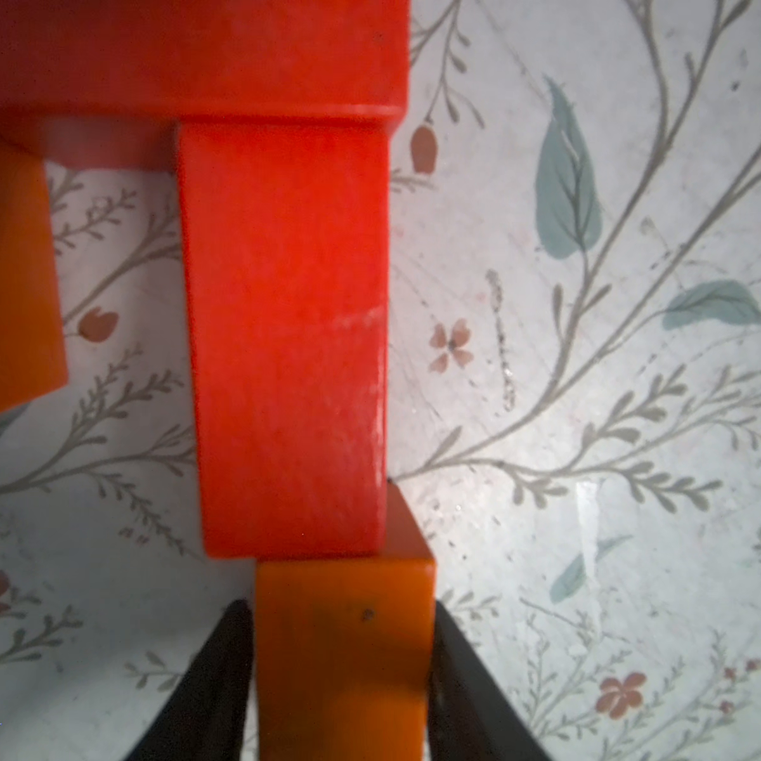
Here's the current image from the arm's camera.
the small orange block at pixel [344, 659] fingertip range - 0.026 metres
